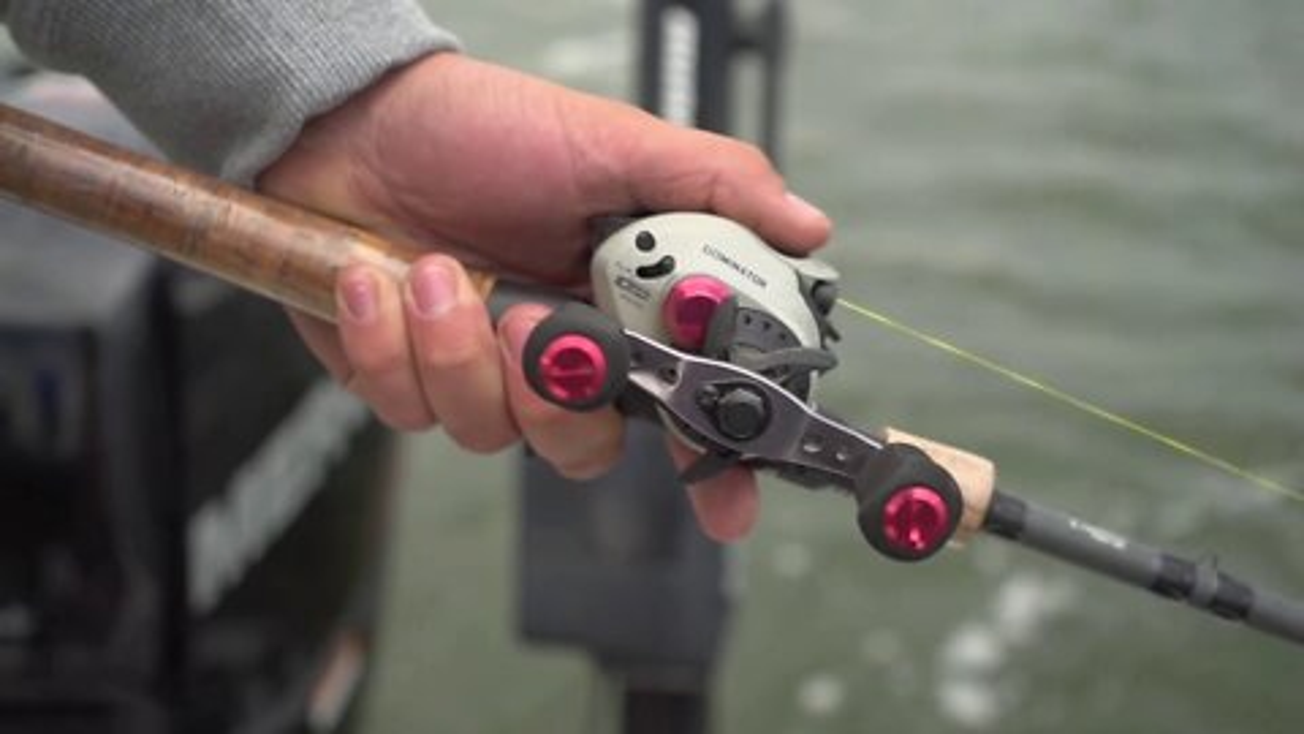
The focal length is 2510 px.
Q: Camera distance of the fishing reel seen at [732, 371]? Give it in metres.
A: 0.613 metres.
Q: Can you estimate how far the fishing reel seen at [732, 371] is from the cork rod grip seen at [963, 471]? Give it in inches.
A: 2.7 inches.
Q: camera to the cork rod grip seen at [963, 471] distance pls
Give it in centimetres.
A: 63.8 centimetres.
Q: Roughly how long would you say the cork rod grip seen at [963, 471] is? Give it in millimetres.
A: 32 millimetres.
